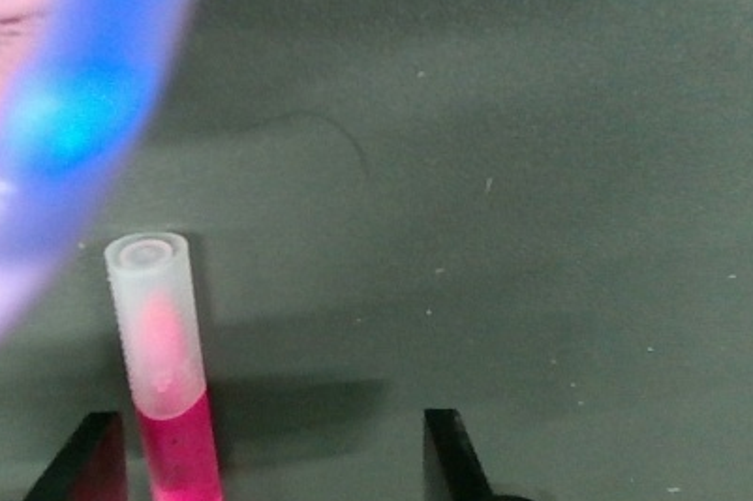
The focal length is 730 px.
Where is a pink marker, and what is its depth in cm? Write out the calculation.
Position in the image: (171, 455)
Edge pixels: (143, 444), (214, 434)
Apparent size = √((214 - 143)² + (444 - 434)²) = 72 px
Real size ≈ 1.5 cm
Distance from the camera = focal length · real size / apparent size = 730 · 1.5 / 72 = 15.2 cm
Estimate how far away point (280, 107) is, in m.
0.132
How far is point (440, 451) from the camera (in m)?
0.137
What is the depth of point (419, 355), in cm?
16.2
